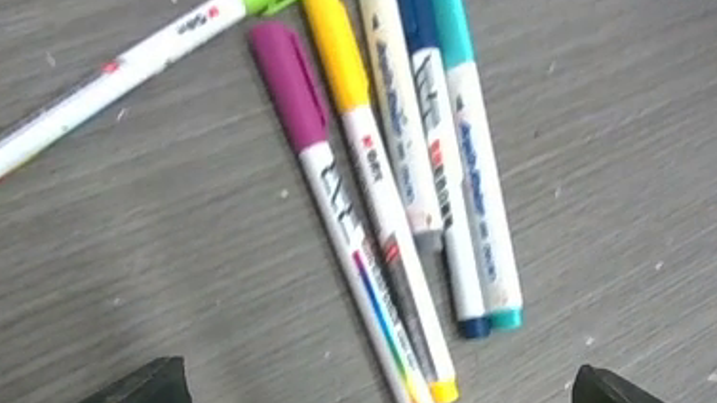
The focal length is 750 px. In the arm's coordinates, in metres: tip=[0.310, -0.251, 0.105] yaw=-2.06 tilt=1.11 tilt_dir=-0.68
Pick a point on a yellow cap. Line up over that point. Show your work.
Yellow cap: pixel (324, 6)
Going straight down, the gripper lands at: (280, 399)
Gap right in the image ~ 0.006 m
Gap up in the image ~ 0.125 m
Image right, in the arm's axes = (cos(yaw), sin(yaw)) = (cos(-2.06), sin(-2.06)) = (-0.470, -0.883)
Image up, in the arm's axes = (-sin(yaw), cos(yaw)) = (0.883, -0.470)
Move = gap right * image right + gap up * image up = 0.006 * (-0.470, -0.883) + 0.125 * (0.883, -0.470) = (0.108, -0.064) m
Target = tip + move = (0.310, -0.251) + (0.108, -0.064) = (0.418, -0.315) m
Length of the move = sqrt(0.108**2 + (-0.064)**2) = 0.126 m
Already lined up (within 0.02 m)? 0.126 >= 0.02, so no
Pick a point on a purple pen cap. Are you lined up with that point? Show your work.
Purple pen cap: pixel (290, 76)
Going straight down, the gripper lands at: (280, 399)
Gap right in the image ~ -0.004 m
Gap up in the image ~ 0.100 m
Image right, in the arm's axes = (cos(yaw), sin(yaw)) = (cos(-2.06), sin(-2.06)) = (-0.470, -0.883)
Image up, in the arm's axes = (-sin(yaw), cos(yaw)) = (0.883, -0.470)
Move = gap right * image right + gap up * image up = -0.004 * (-0.470, -0.883) + 0.100 * (0.883, -0.470) = (0.090, -0.043) m
Target = tip + move = (0.310, -0.251) + (0.090, -0.043) = (0.400, -0.294) m
Length of the move = sqrt(0.090**2 + (-0.043)**2) = 0.100 m
Lined up (within 0.02 m)? 0.100 >= 0.02, so no
